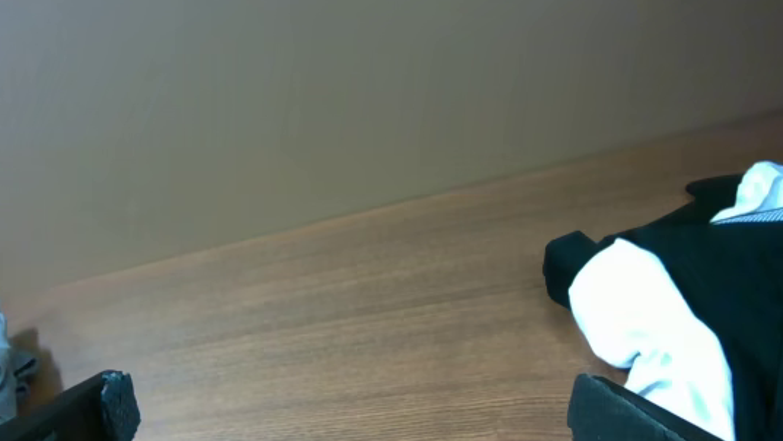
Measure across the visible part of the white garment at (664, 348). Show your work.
Actual size ≈ 5.3 cm
Edges: (628, 376), (701, 322)
Apparent size = sqrt((701 - 628)^2 + (376 - 322)^2) = 91 px
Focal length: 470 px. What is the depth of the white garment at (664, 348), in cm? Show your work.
Distance = focal length * actual size / apparent size = 470 * 5.3 / 91 = 27.4 cm
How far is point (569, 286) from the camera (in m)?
0.348
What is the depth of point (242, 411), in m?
0.376
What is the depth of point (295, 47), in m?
0.547
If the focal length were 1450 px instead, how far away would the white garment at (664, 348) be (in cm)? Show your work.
Distance = focal length * actual size / apparent size = 1450 * 5.3 / 91 = 84.5 cm
